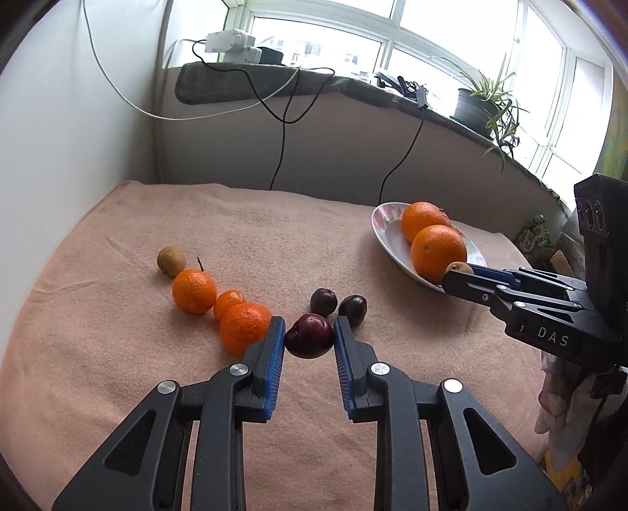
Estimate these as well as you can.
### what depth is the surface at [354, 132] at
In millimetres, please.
417 millimeters

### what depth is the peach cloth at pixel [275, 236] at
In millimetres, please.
266 millimeters

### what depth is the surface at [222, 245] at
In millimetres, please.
242 millimeters

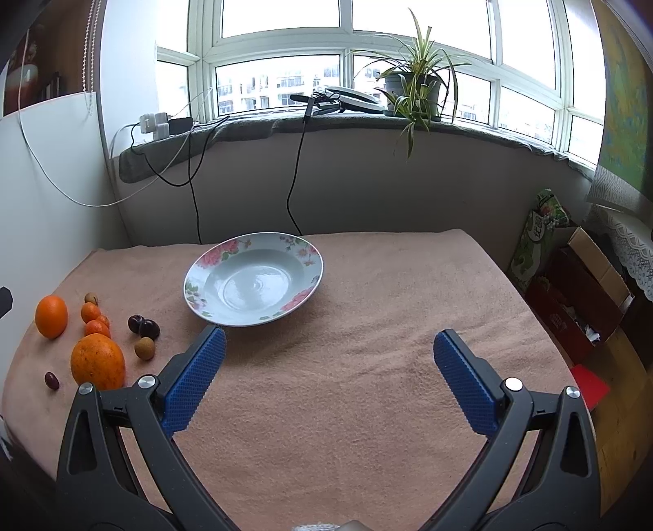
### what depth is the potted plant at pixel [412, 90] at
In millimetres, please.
343 millimeters

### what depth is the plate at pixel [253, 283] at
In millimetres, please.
320 millimeters

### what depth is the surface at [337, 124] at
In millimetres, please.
450 millimeters

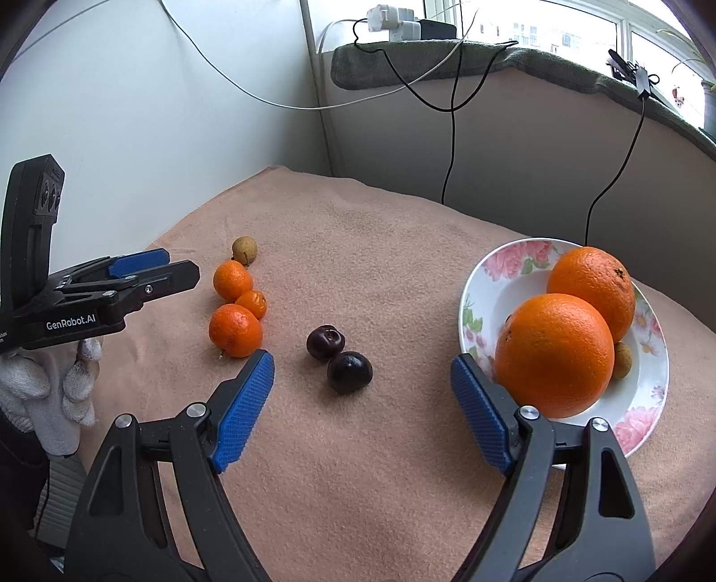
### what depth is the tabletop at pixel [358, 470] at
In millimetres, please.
126 millimeters

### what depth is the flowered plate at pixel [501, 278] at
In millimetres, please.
181 millimeters

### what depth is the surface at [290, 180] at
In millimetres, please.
379 millimeters

